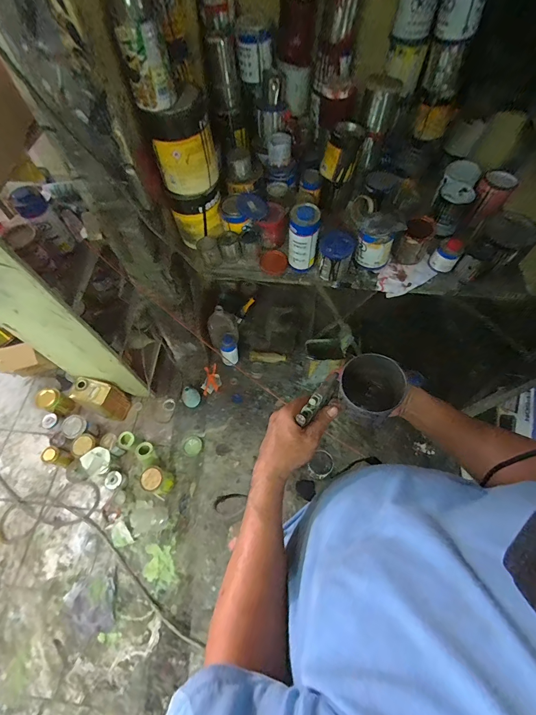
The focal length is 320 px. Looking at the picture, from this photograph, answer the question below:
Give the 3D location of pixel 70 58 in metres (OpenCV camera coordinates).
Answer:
(-0.362, -0.550, 0.594)

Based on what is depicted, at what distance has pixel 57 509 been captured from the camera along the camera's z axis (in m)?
1.388

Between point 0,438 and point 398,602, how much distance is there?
191.2cm

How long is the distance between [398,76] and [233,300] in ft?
3.640

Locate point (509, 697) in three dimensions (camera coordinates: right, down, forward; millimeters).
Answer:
(106, 149, 142)

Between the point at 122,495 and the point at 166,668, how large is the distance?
0.618m

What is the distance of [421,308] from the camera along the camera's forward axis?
1111mm

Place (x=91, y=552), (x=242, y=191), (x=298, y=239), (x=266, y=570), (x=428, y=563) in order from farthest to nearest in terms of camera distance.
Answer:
(x=91, y=552) → (x=242, y=191) → (x=298, y=239) → (x=266, y=570) → (x=428, y=563)

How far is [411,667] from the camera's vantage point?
0.171 metres

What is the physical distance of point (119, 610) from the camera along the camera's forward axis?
1232 millimetres

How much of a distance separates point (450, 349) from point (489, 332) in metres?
0.163

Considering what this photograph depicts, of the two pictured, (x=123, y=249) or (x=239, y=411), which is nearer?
(x=123, y=249)

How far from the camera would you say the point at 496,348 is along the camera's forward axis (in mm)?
1163

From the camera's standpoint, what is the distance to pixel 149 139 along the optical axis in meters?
0.811

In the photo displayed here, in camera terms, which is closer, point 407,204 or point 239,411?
point 407,204

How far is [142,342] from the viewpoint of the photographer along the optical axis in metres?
1.554

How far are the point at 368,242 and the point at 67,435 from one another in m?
1.451

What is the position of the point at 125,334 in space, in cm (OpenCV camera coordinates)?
(-64.2, -10.6, 146.1)

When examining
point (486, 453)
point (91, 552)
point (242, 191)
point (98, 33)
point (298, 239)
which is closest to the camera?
point (486, 453)

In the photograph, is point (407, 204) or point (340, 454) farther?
point (340, 454)

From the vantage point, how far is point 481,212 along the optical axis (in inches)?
42.57

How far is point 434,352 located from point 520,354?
0.895 ft

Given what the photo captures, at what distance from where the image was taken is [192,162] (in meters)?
0.856
